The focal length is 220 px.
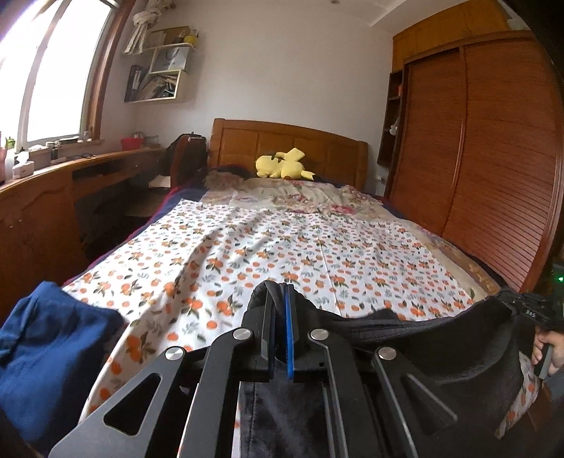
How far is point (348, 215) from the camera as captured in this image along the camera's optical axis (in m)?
1.237

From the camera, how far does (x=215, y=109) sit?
171.5 cm

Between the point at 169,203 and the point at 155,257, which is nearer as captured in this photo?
the point at 155,257

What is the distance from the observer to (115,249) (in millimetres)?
552

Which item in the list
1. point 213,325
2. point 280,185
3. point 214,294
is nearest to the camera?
point 213,325

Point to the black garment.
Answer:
(441, 338)

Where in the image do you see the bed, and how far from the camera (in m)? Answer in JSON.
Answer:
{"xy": [352, 253], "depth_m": 0.770}

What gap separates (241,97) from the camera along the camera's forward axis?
1697 millimetres

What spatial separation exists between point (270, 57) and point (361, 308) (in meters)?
2.190

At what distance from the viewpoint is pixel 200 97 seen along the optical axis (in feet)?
5.387

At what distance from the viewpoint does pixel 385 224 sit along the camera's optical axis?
112.5 cm

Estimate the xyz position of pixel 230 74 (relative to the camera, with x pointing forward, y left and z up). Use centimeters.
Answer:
(158.2, 46.7, 153.0)

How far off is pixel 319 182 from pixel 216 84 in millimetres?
1361

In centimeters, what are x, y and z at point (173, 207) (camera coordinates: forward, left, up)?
(98.0, 53.1, 14.6)

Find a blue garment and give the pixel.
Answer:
[53,352]

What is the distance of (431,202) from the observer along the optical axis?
1192mm

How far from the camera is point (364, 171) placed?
1.971 meters

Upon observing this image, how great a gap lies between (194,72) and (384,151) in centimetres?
206.8

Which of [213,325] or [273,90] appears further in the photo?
[273,90]

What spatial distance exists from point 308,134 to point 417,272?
1.602m
